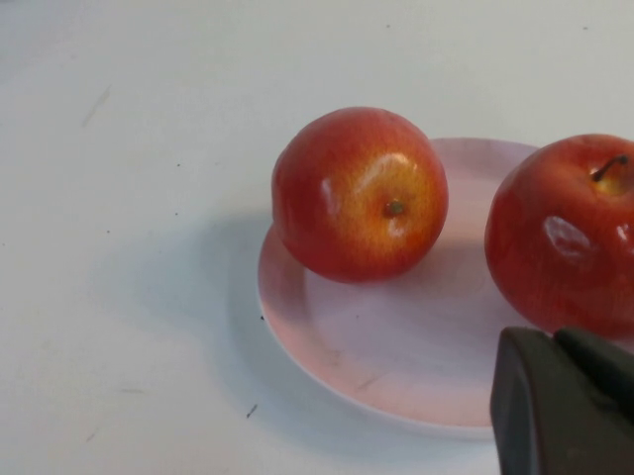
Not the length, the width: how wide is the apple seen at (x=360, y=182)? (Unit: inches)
2.8 inches or so.
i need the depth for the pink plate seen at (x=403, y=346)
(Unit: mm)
It's roughly 266 millimetres from the lens.
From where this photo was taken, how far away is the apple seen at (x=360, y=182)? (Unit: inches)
Its depth is about 8.8 inches.
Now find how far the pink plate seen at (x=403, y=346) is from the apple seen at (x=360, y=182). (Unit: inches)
That's roughly 3.3 inches.
